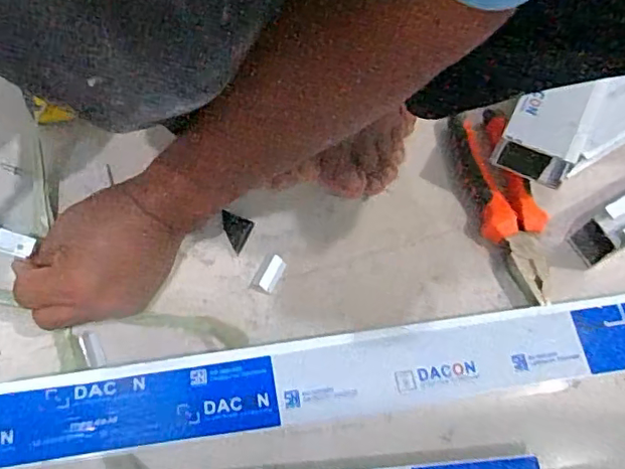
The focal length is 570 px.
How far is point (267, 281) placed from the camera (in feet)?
1.540

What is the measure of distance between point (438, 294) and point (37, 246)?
0.327 m

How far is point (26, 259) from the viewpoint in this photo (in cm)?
42.4

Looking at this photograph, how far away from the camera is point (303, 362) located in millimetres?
416

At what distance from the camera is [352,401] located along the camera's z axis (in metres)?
0.403

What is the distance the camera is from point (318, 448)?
0.421m

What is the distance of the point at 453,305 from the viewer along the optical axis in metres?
0.486

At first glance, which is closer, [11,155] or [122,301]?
[122,301]

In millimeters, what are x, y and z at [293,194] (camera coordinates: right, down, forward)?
(-18, -35, 512)

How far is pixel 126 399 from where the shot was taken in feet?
1.275

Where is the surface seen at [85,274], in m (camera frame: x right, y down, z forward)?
(-0.160, 0.028, 0.390)

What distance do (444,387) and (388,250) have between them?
13.4 centimetres

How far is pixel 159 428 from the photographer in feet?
1.257

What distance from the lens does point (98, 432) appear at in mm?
377

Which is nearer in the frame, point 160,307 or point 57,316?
point 57,316

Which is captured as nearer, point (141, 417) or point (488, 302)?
point (141, 417)

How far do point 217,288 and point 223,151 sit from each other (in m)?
0.150

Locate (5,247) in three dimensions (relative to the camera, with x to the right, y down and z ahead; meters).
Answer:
(-0.235, 0.010, 0.422)

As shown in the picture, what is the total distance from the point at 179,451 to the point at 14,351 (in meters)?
0.152

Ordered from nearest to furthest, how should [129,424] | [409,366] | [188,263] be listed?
[129,424] → [409,366] → [188,263]

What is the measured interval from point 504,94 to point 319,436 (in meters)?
0.283

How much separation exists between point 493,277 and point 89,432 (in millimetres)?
345

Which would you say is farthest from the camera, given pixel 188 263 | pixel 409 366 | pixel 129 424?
pixel 188 263
